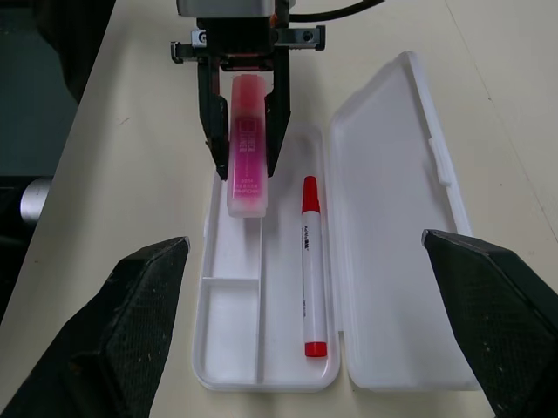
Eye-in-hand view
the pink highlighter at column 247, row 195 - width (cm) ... 2.4
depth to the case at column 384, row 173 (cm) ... 21.2
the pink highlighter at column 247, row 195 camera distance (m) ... 0.216
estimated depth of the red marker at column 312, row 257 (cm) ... 23.0
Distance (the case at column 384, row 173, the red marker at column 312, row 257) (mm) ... 71
